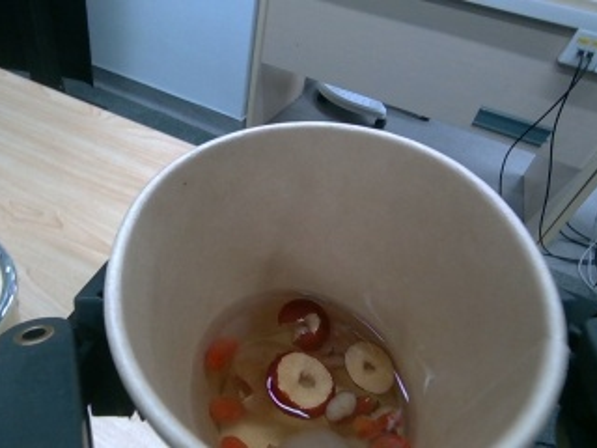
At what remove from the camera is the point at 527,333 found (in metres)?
0.073

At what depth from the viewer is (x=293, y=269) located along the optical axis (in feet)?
0.452

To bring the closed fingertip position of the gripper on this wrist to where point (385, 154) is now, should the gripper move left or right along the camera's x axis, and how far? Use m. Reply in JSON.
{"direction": "right", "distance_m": 0.021}

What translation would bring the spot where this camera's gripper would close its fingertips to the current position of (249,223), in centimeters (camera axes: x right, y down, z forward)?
(-1.4, -0.9, 0.2)

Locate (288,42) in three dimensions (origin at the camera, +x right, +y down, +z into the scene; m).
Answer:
(-0.038, -0.646, 1.436)

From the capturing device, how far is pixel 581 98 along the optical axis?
47.08 inches

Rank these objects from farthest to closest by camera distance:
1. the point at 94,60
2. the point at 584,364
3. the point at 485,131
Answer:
the point at 94,60, the point at 485,131, the point at 584,364

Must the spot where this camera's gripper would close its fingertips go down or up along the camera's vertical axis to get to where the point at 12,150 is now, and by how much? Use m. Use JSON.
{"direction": "up", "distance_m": 0.086}

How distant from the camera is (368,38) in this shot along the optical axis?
133.0cm

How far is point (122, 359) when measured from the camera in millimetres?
59

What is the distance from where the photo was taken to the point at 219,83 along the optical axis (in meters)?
1.604

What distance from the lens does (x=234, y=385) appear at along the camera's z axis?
0.113 meters

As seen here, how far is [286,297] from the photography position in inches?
5.70

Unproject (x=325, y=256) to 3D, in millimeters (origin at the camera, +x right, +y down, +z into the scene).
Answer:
(8, 11, 132)

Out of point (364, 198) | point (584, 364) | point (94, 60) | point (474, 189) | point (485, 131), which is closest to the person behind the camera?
point (584, 364)

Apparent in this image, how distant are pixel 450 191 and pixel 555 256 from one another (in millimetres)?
1634

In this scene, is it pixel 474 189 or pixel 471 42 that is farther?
pixel 471 42

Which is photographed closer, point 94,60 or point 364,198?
point 364,198

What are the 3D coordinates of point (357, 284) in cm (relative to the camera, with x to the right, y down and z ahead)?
(1.9, 2.0, 13.3)

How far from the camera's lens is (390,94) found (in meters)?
1.404

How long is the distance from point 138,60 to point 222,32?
457 millimetres

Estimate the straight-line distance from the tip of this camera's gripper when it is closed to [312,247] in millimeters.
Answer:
18

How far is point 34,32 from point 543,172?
1.810 meters

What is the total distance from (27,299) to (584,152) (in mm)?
1475

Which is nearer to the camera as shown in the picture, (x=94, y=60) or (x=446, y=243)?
(x=446, y=243)

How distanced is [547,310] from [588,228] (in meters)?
1.858

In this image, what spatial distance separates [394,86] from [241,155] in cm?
140.2
